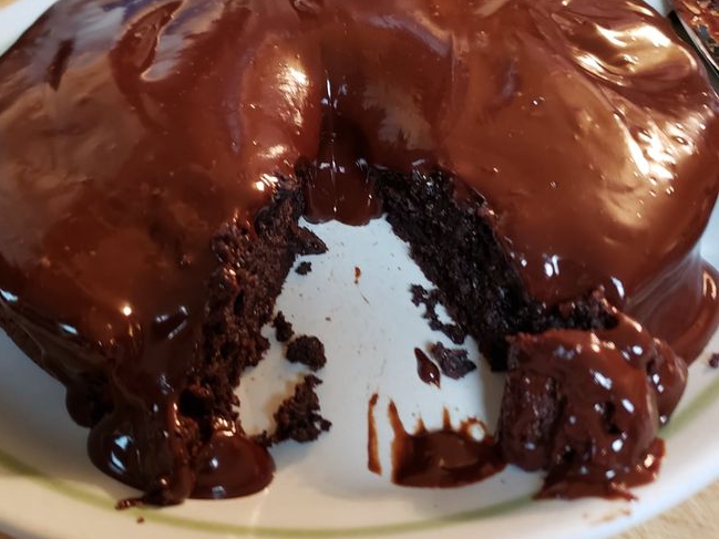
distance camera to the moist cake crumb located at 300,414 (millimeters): 373
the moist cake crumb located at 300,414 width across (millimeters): 16
